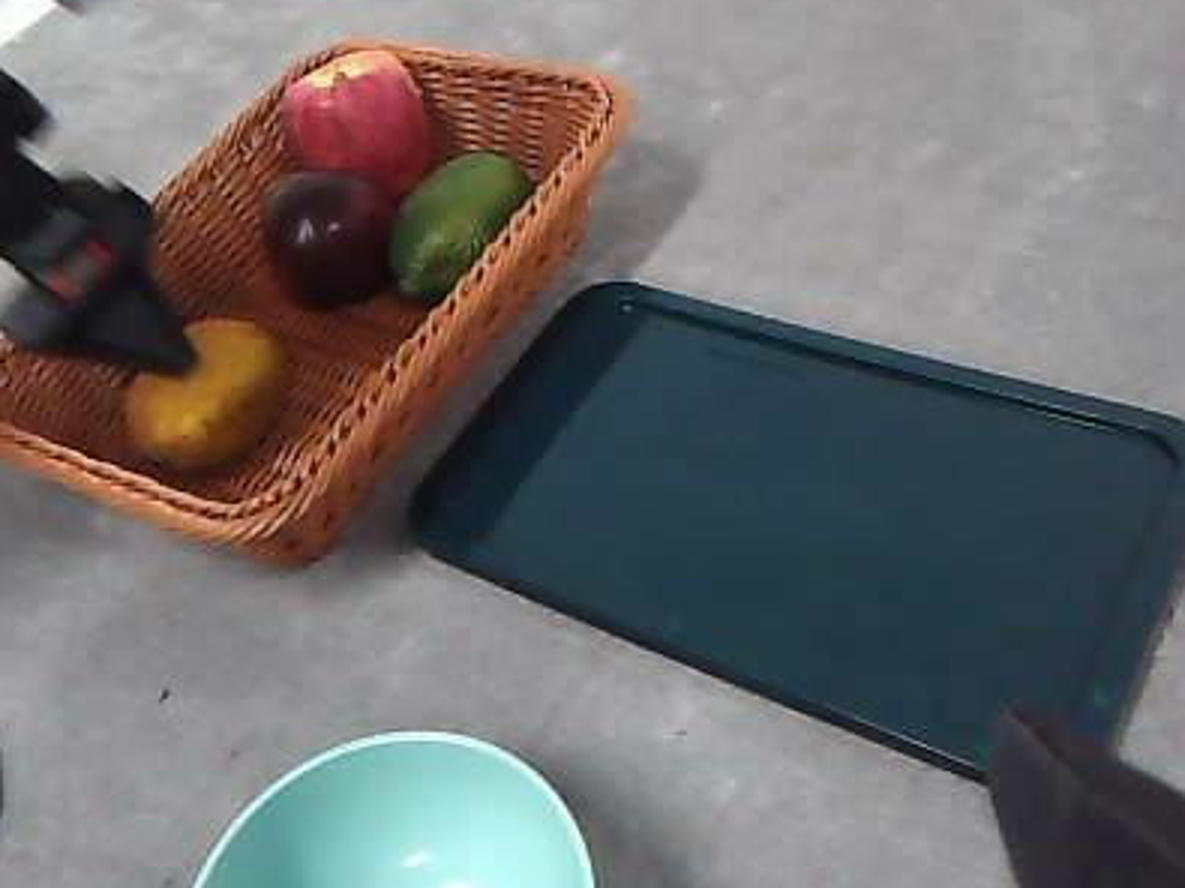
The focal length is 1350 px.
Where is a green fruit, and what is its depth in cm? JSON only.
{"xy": [463, 220], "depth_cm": 58.4}
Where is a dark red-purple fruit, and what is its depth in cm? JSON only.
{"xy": [325, 235], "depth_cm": 59.5}
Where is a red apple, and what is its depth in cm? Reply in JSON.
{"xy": [358, 115], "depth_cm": 63.3}
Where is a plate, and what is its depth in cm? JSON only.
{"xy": [817, 508], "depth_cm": 50.4}
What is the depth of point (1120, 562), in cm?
46.1
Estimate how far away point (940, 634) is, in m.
0.457
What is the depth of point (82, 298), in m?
0.495
